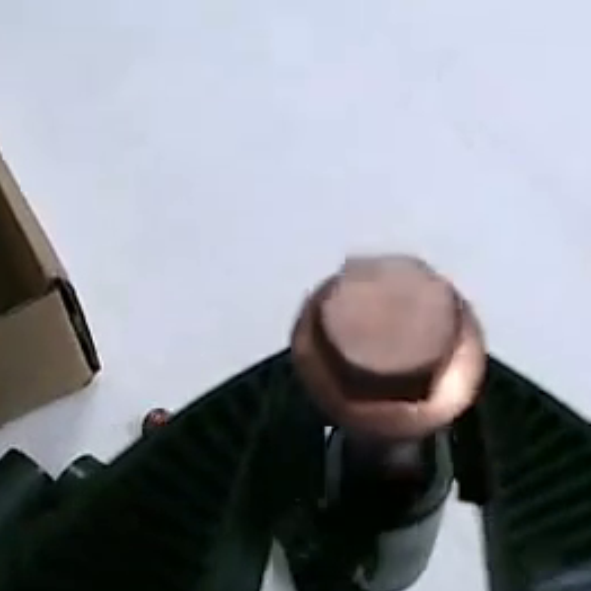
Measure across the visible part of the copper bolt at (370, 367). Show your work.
Physical size ≈ 2.0 cm
Edge pixels: (322, 411), (455, 291)
Size in pixels = √((455 − 322)² + (411 − 291)²) = 179 px
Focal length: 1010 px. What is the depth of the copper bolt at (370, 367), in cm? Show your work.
Depth = focal length × physical size / size in pixels = 1010 × 2.0 / 179 = 11.3 cm
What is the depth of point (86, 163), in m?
0.335
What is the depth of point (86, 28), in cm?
36.8
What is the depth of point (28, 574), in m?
0.088
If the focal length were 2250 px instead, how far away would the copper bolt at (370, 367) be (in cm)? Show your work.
Depth = focal length × physical size / size in pixels = 2250 × 2.0 / 179 = 25.1 cm
